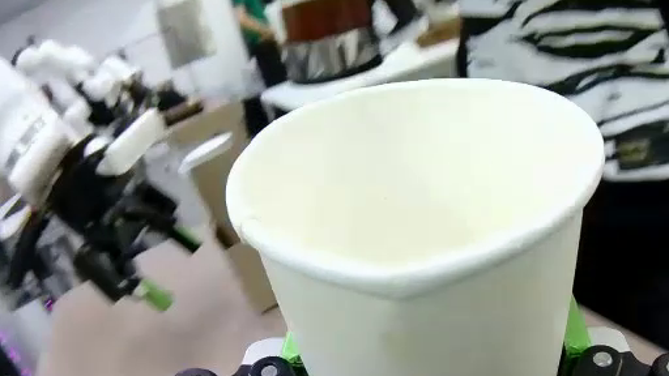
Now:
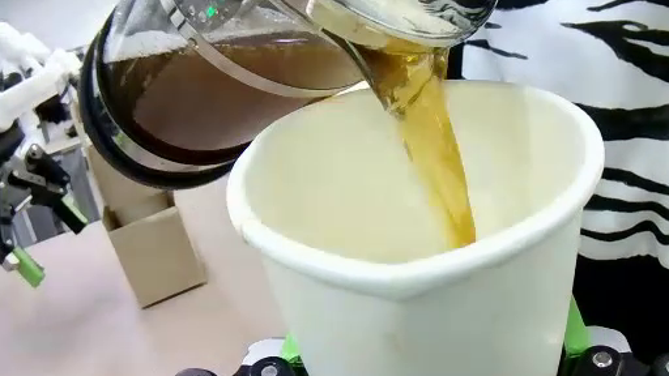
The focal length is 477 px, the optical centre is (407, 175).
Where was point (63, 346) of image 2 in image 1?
[192, 356]
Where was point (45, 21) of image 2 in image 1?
[82, 29]
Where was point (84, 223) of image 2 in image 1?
[197, 245]
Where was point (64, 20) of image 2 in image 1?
[102, 25]
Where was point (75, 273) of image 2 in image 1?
[183, 283]
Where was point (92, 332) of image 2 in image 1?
[218, 339]
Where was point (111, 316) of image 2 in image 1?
[234, 321]
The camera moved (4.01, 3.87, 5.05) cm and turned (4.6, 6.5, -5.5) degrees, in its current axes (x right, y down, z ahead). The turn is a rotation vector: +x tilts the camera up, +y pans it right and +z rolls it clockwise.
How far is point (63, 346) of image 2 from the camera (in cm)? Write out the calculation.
Match in image 1: (192, 356)
Lens distortion: too large to triangulate
Depth by eye: about 37.9 cm
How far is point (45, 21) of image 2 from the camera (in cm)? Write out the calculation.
Match in image 1: (82, 29)
Lens distortion: too large to triangulate
Depth by eye: about 438.9 cm
